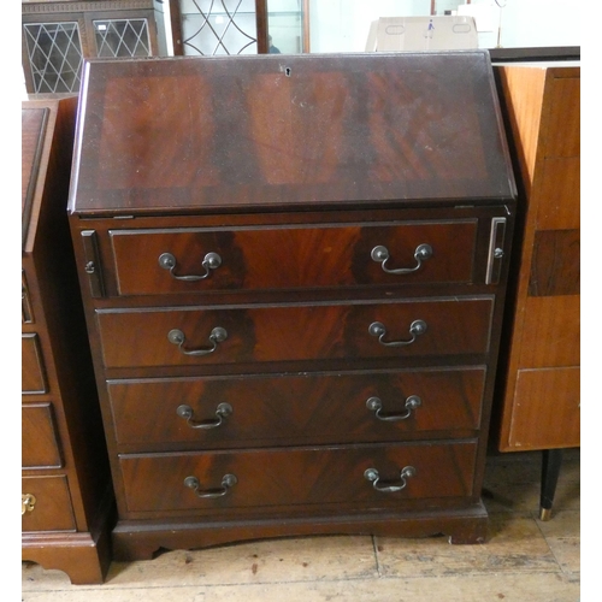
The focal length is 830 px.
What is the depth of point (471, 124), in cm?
164.1
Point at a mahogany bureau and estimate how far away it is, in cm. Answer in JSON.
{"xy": [293, 290], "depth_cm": 164.6}
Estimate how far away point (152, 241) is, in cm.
159.3
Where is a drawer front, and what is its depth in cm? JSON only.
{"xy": [295, 334], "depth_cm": 167.6}
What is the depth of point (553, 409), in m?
1.794
